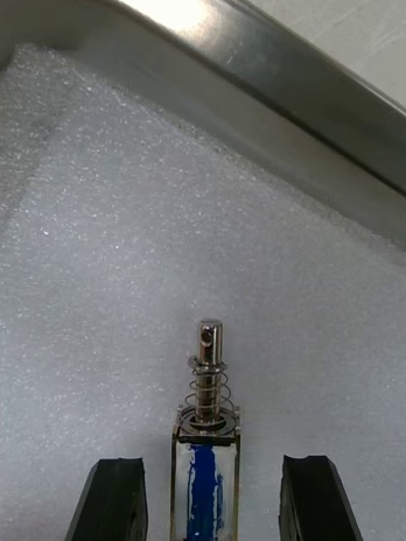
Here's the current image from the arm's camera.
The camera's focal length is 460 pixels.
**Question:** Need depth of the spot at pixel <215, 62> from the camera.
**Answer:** Roughly 0.071 meters

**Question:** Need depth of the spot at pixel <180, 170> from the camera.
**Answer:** Roughly 0.102 meters

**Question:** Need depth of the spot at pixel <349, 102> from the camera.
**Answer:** Roughly 0.073 meters

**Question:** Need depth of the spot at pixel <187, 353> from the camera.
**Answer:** Roughly 0.114 meters

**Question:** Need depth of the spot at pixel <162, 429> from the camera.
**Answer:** Roughly 0.118 meters

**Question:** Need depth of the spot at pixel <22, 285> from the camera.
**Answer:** Roughly 0.107 meters

